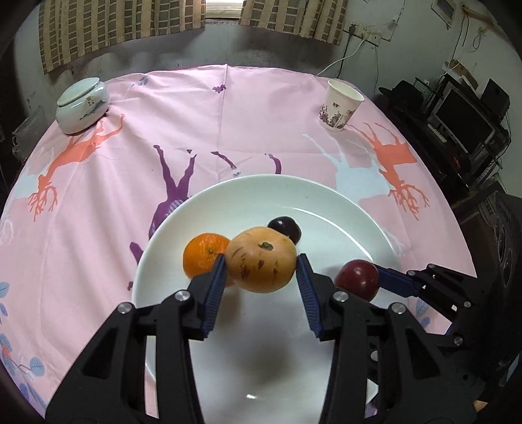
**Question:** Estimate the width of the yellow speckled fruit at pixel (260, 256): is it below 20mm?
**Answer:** No.

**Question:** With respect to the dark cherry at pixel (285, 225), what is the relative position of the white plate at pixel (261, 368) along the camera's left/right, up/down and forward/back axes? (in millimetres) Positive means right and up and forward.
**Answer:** (-22, -121, -53)

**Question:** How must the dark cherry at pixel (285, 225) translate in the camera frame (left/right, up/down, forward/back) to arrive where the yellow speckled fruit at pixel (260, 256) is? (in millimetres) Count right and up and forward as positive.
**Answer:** (-23, -9, -81)

